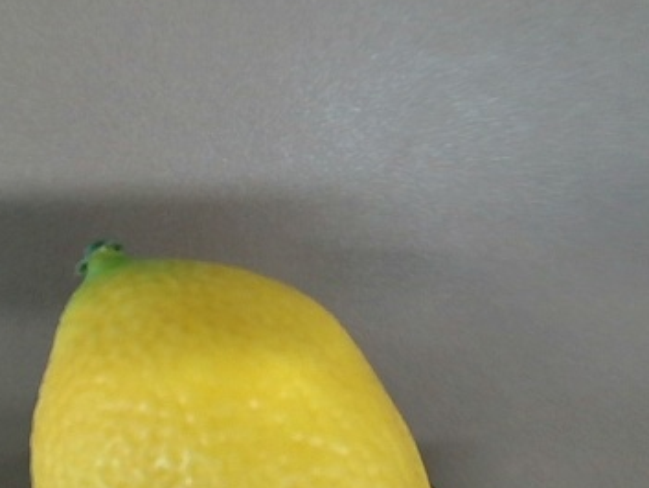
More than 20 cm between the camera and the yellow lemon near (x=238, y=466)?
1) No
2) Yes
1) No
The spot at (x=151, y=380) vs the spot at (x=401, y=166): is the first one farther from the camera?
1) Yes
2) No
2) No
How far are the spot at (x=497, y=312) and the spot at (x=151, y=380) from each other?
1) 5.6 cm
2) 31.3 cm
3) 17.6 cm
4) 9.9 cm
4) 9.9 cm
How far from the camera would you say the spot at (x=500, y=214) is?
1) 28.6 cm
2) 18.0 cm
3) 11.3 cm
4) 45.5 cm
2) 18.0 cm
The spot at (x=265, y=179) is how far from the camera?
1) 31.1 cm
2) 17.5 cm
2) 17.5 cm
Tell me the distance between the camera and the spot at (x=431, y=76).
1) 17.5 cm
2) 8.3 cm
1) 17.5 cm
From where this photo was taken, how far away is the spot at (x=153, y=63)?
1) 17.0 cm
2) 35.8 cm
1) 17.0 cm
